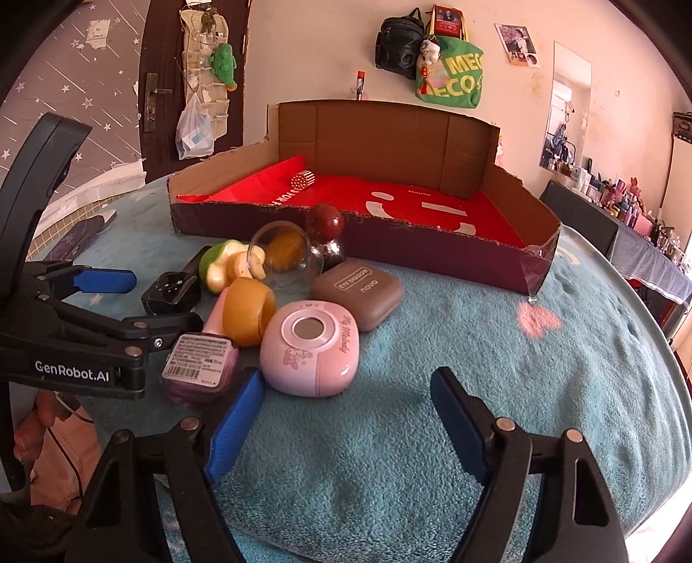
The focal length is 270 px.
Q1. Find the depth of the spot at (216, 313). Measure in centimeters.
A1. That's 12.9 cm.

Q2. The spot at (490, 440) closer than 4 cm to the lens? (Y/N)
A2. N.

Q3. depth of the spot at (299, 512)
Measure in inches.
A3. It's 2.9 in away.

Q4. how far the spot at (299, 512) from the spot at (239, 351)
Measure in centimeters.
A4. ~8.6 cm

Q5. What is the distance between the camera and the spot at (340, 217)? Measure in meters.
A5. About 0.164 m from the camera.

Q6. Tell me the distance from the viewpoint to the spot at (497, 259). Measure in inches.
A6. It's roughly 6.8 in from the lens.

